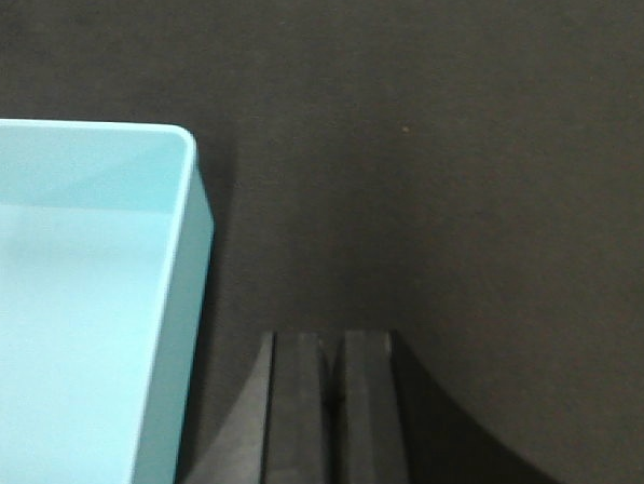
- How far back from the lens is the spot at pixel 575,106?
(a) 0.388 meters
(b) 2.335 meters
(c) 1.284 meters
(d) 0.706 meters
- a
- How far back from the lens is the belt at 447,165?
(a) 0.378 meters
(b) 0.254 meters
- a
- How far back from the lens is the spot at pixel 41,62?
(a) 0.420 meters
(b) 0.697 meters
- a
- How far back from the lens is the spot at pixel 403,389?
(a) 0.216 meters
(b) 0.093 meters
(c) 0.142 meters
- b
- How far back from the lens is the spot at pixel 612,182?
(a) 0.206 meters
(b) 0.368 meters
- b
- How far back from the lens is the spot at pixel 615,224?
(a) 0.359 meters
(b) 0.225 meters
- a
